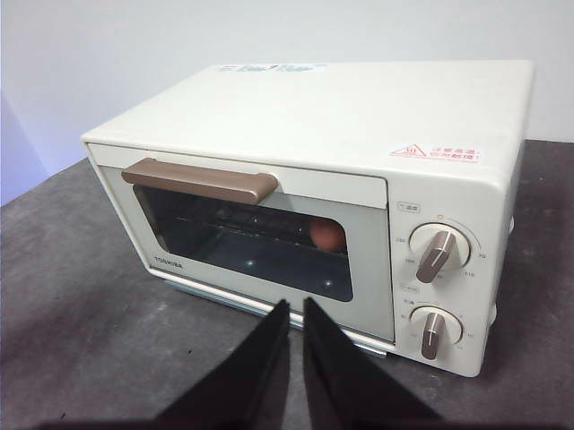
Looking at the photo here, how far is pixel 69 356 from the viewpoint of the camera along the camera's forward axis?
42.9cm

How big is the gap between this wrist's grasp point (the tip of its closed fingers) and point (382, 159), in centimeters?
15.1

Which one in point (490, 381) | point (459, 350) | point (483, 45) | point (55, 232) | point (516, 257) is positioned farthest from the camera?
point (55, 232)

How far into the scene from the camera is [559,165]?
57.3 centimetres

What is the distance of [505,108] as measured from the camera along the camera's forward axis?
28.1cm

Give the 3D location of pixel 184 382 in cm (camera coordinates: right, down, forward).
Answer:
(-10.3, 15.9, 38.1)

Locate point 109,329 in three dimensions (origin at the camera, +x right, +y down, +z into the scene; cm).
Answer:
(-20.5, 12.9, 45.2)

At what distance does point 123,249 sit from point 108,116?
581 mm

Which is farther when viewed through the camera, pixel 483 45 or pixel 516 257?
pixel 483 45

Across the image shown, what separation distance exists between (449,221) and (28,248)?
61.8 centimetres

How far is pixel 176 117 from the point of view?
0.369 m

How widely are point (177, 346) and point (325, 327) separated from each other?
14.14 inches

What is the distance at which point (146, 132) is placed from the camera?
350mm

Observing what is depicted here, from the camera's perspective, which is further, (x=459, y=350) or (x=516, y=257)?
(x=516, y=257)

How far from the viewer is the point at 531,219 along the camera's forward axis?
490mm

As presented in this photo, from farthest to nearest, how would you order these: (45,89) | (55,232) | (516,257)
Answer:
1. (45,89)
2. (55,232)
3. (516,257)

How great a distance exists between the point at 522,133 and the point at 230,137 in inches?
8.01

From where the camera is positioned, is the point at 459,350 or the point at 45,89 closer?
the point at 459,350

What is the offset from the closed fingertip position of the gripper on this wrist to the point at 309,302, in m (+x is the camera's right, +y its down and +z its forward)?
(0.004, -0.003, -0.003)

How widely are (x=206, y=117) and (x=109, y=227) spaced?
0.357 m

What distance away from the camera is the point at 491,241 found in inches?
9.22

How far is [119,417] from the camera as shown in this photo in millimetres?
363

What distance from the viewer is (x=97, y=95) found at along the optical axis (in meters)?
0.993

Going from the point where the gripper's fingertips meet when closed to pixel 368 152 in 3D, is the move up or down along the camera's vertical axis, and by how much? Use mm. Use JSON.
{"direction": "up", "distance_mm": 69}

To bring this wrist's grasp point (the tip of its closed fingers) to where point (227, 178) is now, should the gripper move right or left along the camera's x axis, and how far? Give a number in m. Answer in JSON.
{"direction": "left", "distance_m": 0.049}

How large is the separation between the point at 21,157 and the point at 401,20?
113.9cm

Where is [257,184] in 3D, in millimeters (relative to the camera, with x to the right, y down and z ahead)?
(-25, -20, 277)
